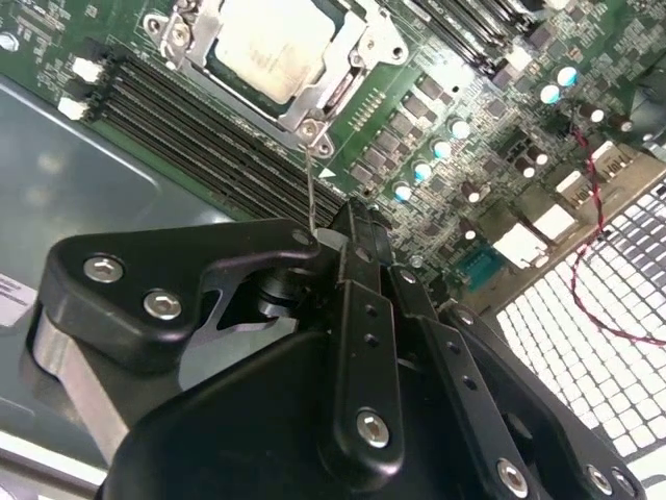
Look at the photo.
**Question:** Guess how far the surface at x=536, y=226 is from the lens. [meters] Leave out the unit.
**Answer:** 0.196

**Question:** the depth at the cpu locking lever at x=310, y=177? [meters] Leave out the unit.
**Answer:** 0.213

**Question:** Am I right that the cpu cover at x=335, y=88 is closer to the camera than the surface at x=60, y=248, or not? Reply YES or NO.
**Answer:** NO

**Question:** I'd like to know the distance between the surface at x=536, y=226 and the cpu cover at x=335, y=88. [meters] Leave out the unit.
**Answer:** 0.115

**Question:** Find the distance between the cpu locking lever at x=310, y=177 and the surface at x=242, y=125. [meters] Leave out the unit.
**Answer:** 0.042

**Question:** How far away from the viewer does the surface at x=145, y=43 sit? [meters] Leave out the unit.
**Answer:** 0.186

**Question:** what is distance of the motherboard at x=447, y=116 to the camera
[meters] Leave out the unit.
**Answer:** 0.198

